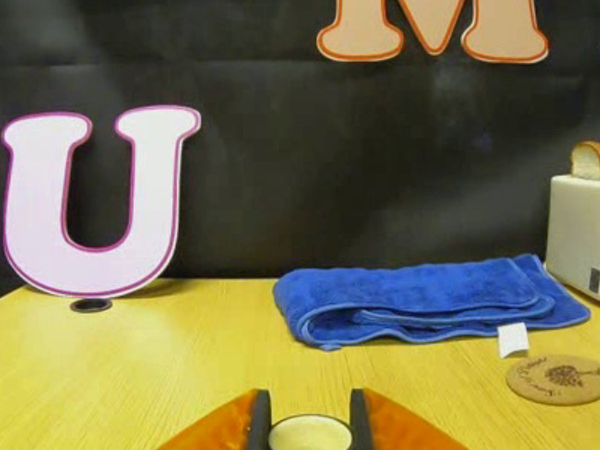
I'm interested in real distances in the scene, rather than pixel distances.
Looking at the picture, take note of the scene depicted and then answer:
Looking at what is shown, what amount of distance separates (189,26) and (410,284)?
460mm

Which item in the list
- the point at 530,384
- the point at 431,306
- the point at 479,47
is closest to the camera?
the point at 530,384

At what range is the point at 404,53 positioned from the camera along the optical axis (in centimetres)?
56.9

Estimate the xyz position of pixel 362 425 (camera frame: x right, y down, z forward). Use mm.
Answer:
(19, 73, 141)

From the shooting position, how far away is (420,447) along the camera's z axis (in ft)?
0.406

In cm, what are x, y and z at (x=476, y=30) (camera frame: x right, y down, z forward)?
(23.4, -28.7, 55.5)

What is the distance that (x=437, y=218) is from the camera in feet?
2.039

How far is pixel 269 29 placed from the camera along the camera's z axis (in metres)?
0.569

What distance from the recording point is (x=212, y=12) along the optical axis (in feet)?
1.856

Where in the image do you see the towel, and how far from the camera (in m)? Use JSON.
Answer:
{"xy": [422, 299], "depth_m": 0.466}

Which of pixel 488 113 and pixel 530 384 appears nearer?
pixel 530 384

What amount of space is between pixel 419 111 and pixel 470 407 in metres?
0.423

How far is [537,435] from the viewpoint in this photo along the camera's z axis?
24.7 cm

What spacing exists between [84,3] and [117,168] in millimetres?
275

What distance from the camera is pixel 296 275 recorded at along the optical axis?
0.542m

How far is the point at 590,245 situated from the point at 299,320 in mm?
329

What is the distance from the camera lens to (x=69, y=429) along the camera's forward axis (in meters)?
0.266
